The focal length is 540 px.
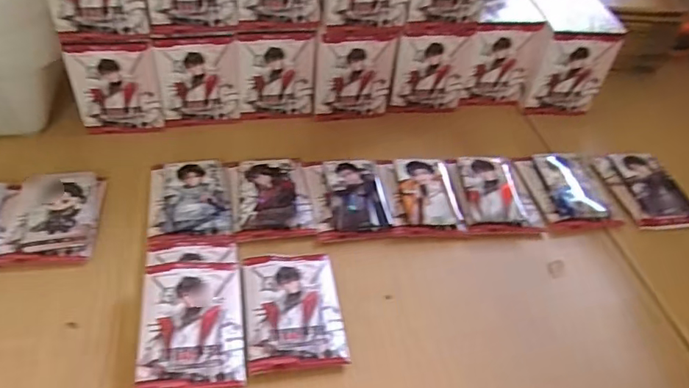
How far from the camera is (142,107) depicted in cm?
55.3

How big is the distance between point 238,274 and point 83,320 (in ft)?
0.405

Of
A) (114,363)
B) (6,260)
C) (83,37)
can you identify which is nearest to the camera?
(114,363)

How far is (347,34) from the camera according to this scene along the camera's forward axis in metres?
0.543

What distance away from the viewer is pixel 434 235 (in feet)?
1.637

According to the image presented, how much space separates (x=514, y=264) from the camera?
481mm

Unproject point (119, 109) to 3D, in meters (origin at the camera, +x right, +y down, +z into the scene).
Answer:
(-0.234, -0.088, 0.550)

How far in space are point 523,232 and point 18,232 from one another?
0.449 metres

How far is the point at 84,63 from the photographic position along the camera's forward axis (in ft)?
1.661

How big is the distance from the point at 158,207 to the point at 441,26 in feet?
1.106

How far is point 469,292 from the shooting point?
459 millimetres

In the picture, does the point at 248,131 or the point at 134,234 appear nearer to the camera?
the point at 134,234

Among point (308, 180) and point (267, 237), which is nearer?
point (267, 237)

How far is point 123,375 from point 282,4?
356 millimetres

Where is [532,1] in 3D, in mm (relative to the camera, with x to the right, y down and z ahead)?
(215, -222, 631)

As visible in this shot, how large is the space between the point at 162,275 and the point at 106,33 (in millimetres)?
239

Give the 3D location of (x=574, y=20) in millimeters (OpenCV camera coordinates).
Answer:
(249, -189, 598)

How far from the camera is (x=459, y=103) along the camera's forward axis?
2.131 feet

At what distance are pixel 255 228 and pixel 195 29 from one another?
203mm

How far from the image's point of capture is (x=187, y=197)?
0.487m

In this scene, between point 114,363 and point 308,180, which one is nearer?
point 114,363

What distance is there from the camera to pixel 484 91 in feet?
2.144

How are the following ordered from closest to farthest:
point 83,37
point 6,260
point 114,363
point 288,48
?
point 114,363
point 6,260
point 83,37
point 288,48
